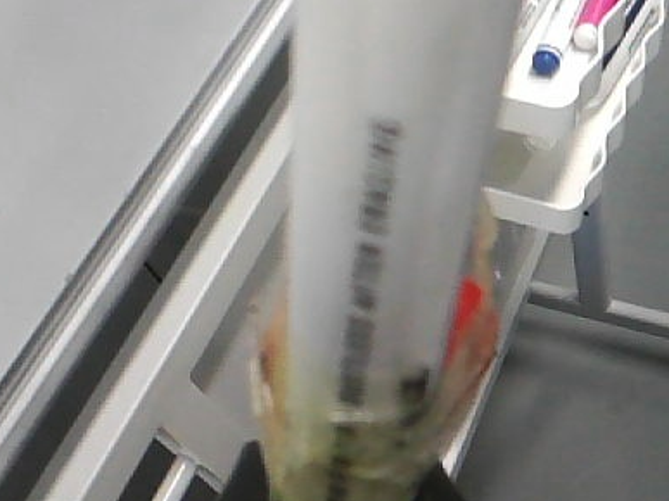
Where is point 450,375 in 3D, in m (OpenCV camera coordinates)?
(0.012, 0.013, 0.088)

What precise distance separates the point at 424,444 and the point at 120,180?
0.210 m

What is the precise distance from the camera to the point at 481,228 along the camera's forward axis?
8.5cm

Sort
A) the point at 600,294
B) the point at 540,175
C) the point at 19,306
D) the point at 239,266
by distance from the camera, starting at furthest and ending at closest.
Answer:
the point at 600,294 > the point at 540,175 > the point at 239,266 > the point at 19,306

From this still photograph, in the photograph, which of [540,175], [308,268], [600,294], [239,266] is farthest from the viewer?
[600,294]

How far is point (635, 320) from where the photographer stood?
1.054m

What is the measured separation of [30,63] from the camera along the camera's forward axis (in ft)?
0.772

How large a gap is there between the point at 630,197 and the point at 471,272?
1.199 metres

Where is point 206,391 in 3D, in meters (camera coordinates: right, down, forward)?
(-0.051, 0.056, 0.339)

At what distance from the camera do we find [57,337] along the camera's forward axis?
264 mm

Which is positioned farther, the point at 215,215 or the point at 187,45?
the point at 215,215

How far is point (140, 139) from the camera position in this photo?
0.918ft

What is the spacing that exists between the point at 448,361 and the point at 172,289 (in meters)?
0.242

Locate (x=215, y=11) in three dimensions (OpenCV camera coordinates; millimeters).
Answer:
(-41, -83, 299)

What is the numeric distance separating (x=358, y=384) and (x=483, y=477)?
3.379 feet

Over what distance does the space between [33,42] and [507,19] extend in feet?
0.667

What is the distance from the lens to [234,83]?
0.312m

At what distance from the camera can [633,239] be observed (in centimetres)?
117.5

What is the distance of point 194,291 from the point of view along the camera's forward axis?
320 mm

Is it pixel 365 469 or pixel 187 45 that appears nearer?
pixel 365 469

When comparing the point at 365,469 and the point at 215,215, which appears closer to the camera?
the point at 365,469

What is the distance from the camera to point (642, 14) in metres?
0.544

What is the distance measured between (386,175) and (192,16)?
0.244 m
